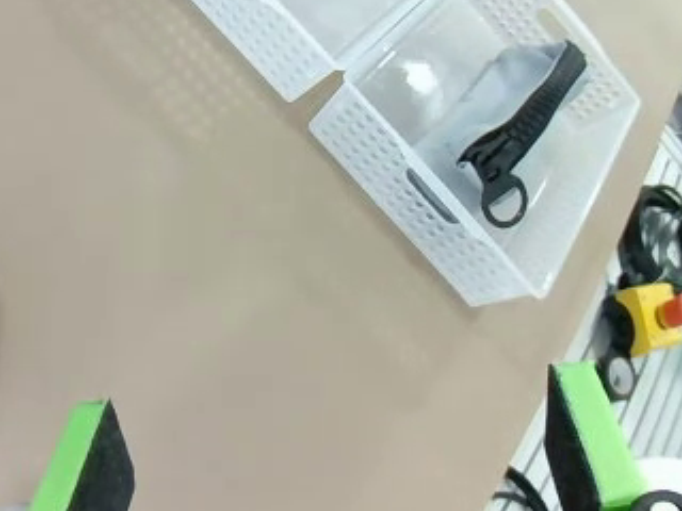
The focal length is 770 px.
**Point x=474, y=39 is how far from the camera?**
71.2 cm

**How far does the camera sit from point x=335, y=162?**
57.4 cm

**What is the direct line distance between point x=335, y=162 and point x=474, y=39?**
23.5 cm

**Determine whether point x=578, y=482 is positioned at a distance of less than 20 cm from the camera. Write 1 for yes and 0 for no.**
1

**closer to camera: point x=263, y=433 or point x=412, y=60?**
Point x=263, y=433

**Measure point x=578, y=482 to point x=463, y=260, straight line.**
45.5 cm

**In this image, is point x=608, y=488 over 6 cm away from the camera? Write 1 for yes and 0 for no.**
1

